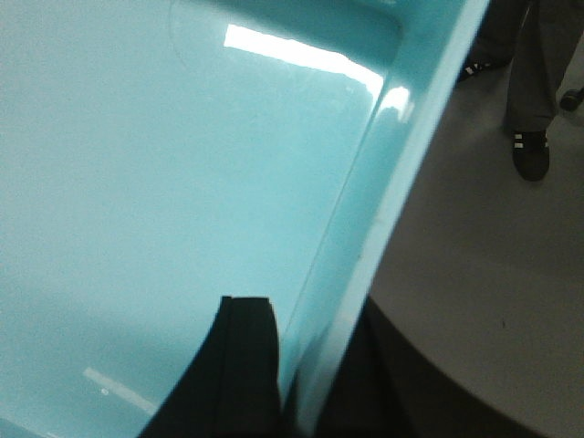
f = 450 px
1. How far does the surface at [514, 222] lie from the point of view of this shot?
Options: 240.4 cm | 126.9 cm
126.9 cm
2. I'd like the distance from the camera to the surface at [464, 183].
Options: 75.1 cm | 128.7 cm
128.7 cm
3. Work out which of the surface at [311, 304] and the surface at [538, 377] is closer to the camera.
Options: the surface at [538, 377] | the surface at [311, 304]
the surface at [311, 304]
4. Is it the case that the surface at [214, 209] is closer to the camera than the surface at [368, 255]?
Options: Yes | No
No
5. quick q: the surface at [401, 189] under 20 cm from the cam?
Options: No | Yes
Yes
